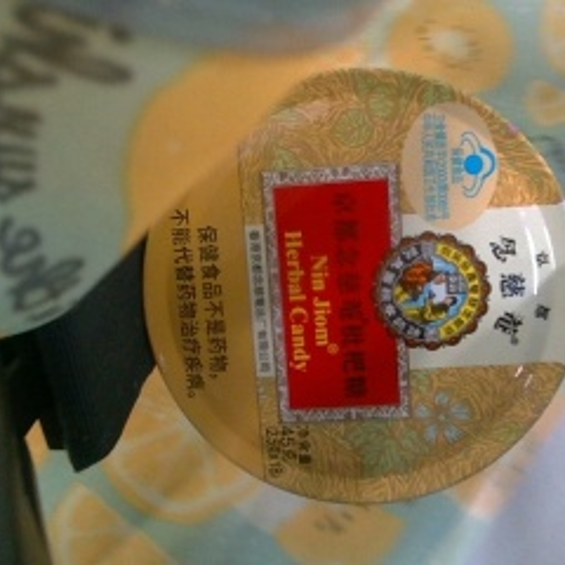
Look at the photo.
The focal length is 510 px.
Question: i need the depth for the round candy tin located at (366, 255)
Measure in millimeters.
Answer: 71 millimeters

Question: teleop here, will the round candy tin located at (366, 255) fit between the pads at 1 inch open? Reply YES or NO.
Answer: NO

